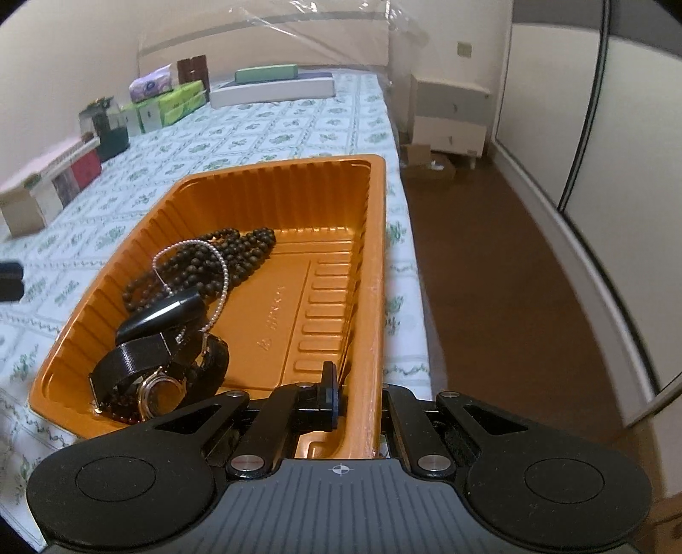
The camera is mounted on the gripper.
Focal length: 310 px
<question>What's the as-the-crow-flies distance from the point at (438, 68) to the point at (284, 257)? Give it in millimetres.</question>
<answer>approximately 1819 mm</answer>
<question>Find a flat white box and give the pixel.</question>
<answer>(273, 92)</answer>
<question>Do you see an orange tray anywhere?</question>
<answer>yes</answer>
